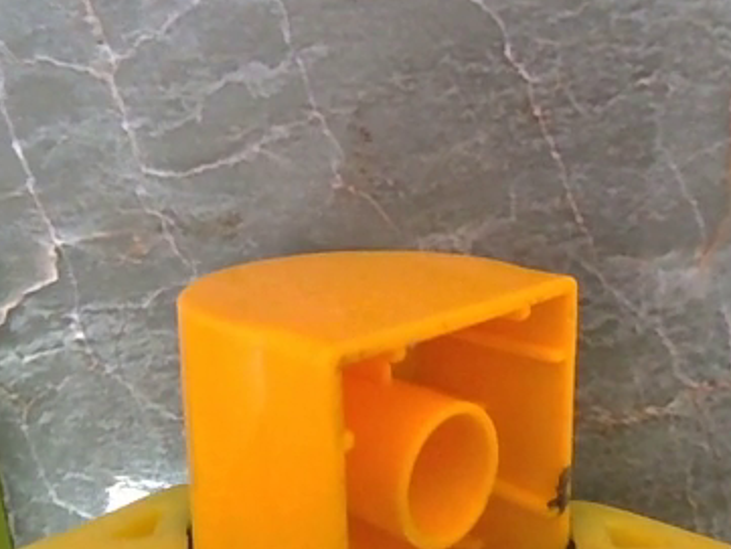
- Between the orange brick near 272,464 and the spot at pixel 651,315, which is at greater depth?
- the spot at pixel 651,315
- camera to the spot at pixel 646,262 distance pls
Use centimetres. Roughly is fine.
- 9 centimetres
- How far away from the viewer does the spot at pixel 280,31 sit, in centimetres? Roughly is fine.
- 9 centimetres
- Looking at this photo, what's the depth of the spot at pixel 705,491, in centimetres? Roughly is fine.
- 9 centimetres
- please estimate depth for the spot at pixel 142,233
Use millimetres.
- 96 millimetres
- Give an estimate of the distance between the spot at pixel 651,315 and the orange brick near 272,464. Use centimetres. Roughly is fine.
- 5 centimetres
